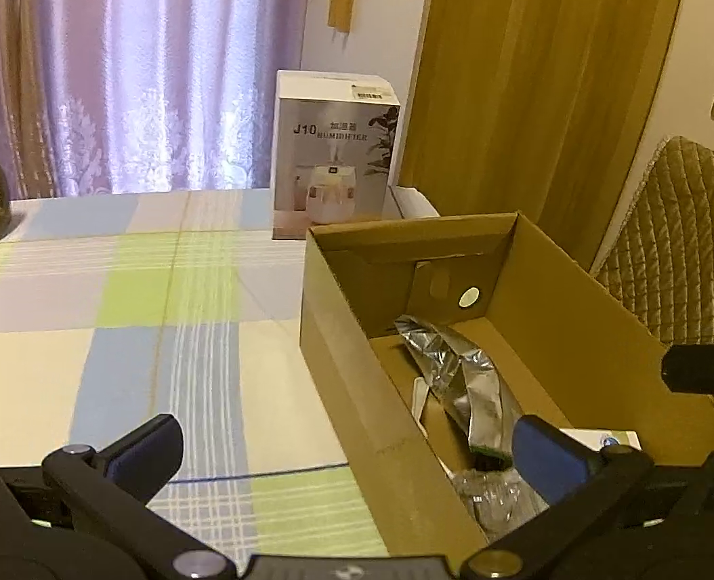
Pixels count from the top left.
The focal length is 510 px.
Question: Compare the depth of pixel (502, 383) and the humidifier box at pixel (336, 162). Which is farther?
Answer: humidifier box at pixel (336, 162)

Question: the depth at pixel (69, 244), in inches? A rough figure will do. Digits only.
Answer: 21

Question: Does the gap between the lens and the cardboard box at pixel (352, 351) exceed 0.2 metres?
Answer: yes

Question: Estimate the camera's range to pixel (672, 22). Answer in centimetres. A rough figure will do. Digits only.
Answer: 70

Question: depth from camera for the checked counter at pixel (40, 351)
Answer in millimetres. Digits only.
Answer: 408

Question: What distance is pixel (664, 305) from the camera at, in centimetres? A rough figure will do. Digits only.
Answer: 75

